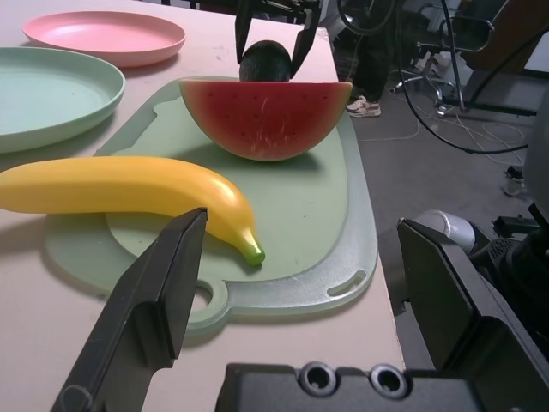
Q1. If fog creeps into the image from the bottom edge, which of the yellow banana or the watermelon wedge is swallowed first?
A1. The yellow banana.

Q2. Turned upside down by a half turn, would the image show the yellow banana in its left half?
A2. No.

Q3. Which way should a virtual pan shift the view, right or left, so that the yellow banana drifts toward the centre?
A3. Left.

